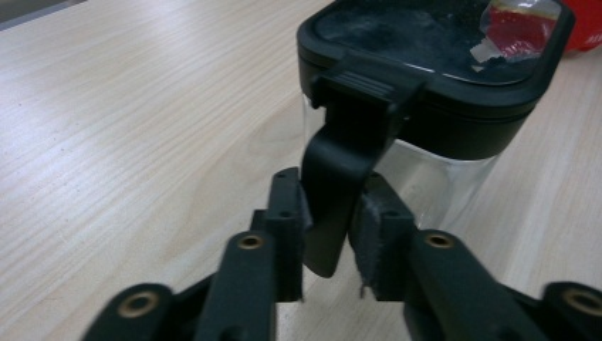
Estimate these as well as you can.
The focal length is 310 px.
estimated 3D distance, the point at (98,178) to the point at (220,155) (centimetres) ... 7.0
the point at (186,246) distance to camera (centimetres) ... 14.6
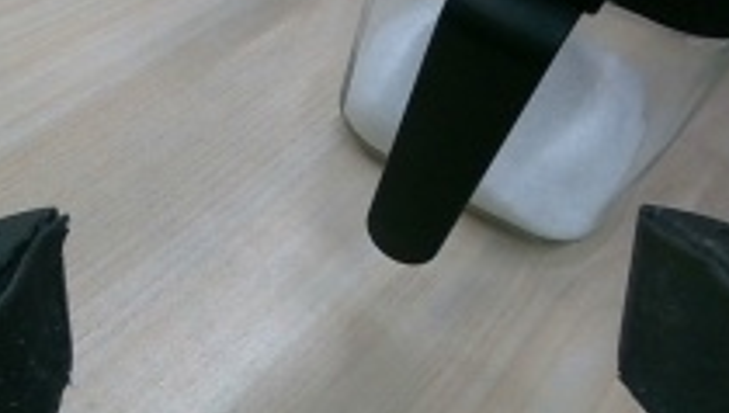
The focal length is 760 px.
estimated 3D distance, the point at (338,43) to the point at (536,32) (centimetres) ... 10.7
the point at (98,67) distance to camera (centimetres) ... 18.9
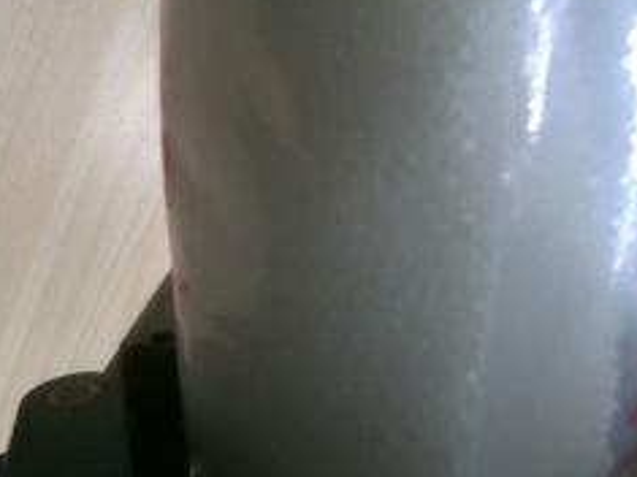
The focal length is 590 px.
estimated 3D distance, the point at (71,60) to the point at (475,256) (centimetres) ... 19.5
the point at (71,60) distance to camera (centimetres) ... 21.2
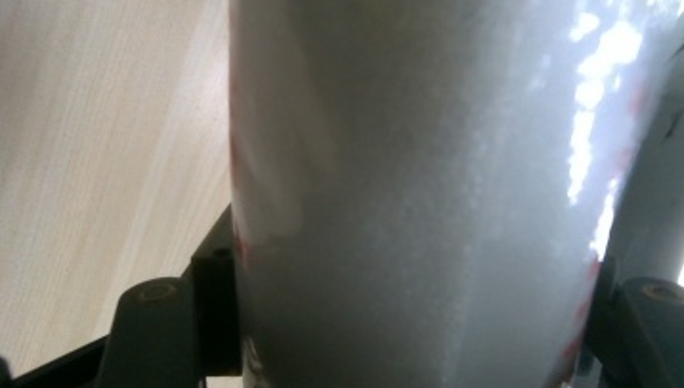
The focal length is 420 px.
estimated 3D distance, the point at (111,100) to the point at (37,138) (centimetres) ... 3.5
the point at (193,92) distance to camera (centimetres) ... 22.8
